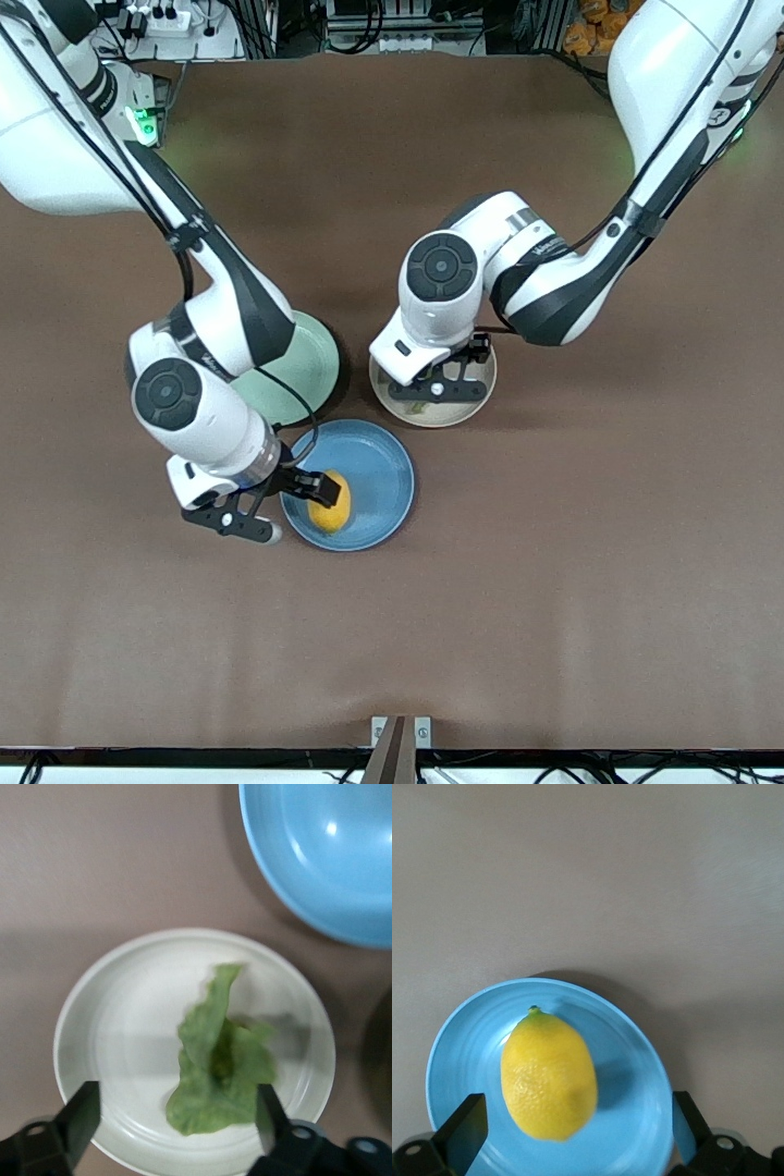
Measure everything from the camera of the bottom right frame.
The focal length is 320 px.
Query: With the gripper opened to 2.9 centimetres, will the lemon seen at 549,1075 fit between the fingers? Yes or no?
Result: no
